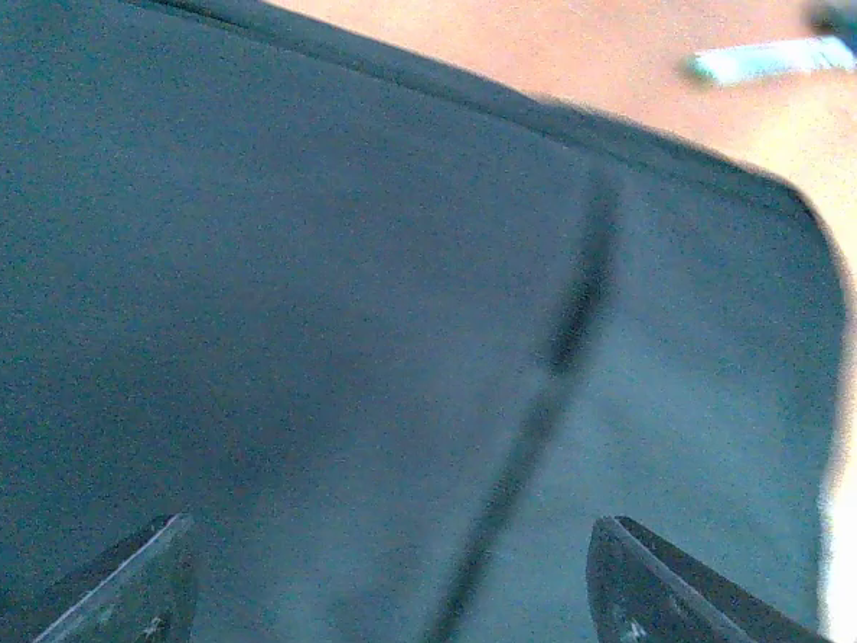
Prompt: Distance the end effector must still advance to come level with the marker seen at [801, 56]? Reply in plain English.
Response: Looking down the gripper's axis, the fingertips are behind the marker seen at [801, 56] by 33.5 centimetres.

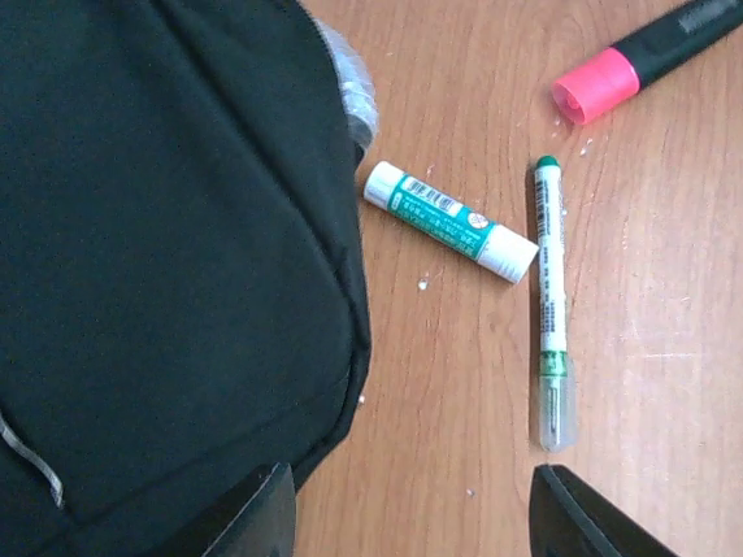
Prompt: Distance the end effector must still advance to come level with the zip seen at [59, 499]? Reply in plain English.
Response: Looking down the gripper's axis, the fingertips are behind the zip seen at [59, 499] by 3.8 centimetres.

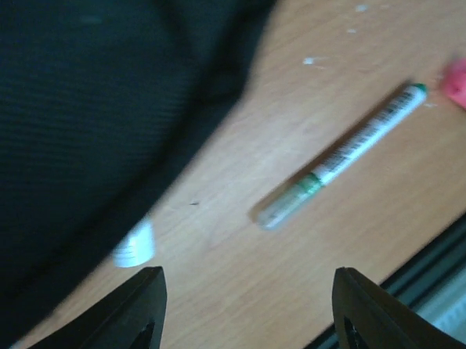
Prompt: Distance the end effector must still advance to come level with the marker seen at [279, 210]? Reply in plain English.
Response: Looking down the gripper's axis, the fingertips are behind the marker seen at [279, 210] by 7.9 centimetres.

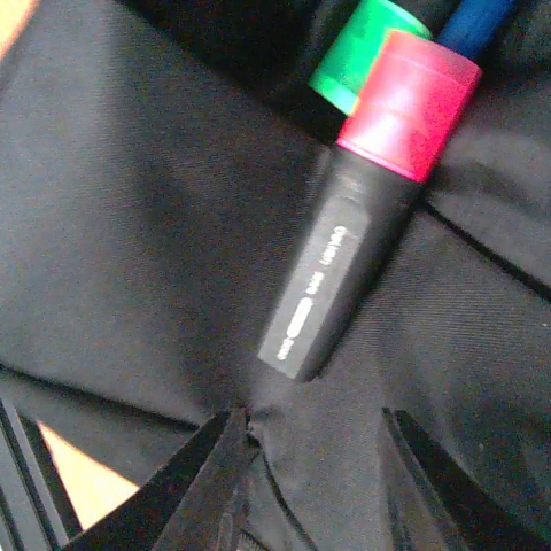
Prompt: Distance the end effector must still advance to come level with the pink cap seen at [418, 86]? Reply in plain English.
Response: Looking down the gripper's axis, the fingertips are behind the pink cap seen at [418, 86] by 5.2 centimetres.

